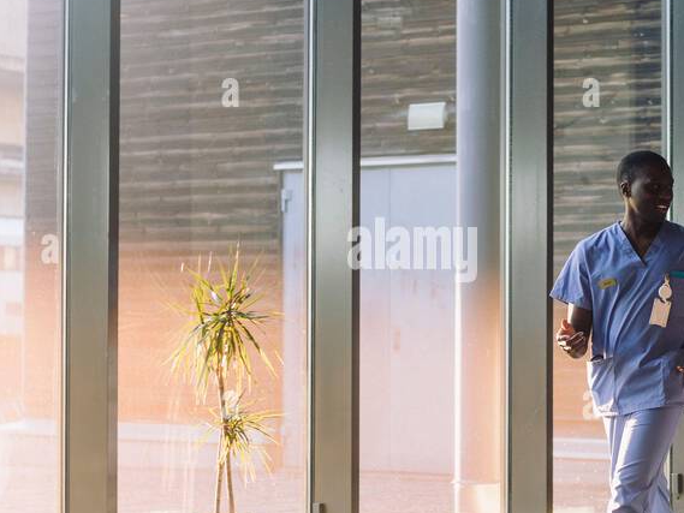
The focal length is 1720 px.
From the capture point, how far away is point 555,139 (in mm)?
7622

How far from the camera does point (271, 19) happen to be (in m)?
6.46

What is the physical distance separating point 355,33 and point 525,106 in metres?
1.17

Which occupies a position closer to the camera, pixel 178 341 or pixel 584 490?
pixel 178 341

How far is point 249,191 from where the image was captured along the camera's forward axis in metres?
6.30

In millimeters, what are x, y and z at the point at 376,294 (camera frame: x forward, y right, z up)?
(6788, 138, -152)

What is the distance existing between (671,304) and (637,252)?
212mm

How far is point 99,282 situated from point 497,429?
230 centimetres

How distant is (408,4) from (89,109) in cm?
181

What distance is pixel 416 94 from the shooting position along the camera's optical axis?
7.07 m

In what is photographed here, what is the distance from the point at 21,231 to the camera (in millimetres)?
5583

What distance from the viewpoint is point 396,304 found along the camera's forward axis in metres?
6.87

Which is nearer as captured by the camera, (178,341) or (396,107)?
(178,341)

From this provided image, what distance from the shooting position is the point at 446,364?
710 cm

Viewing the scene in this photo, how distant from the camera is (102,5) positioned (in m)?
5.65

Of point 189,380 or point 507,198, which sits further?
point 507,198

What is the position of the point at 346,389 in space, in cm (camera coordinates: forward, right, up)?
(636, 2, -49)

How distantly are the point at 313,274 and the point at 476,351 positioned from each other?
1110 millimetres

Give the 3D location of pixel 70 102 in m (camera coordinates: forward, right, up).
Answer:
(5.65, -0.88, 0.50)

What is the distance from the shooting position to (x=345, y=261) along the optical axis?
635cm

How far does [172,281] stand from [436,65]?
178 centimetres
